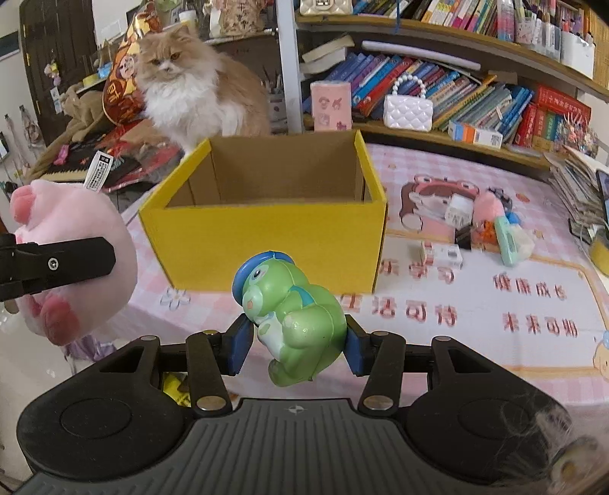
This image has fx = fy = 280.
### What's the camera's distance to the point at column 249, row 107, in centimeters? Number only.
55.6

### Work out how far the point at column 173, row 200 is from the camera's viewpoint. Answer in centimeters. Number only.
31.5

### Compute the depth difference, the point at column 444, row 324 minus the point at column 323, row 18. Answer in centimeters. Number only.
-22.9

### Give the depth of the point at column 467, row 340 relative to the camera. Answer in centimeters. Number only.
24.6

